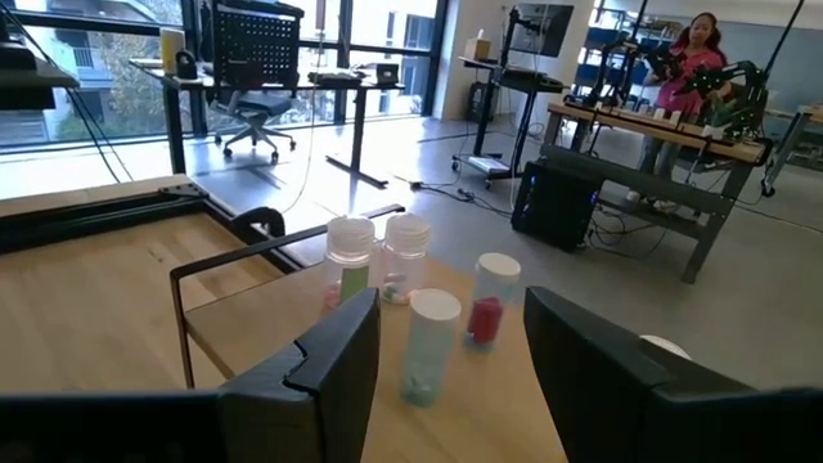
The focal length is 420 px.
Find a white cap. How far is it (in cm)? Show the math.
Location: (406, 226)
Endpoints: (386, 232), (430, 232)
Size in pixels = 430 - 386 = 44 px
True size ~ 3.1 cm
Distance = focal length * true size / size in pixels = 420 * 3.1 / 44 = 29.6 cm
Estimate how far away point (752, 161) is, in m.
2.30
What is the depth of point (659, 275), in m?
2.61
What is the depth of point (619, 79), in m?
3.19
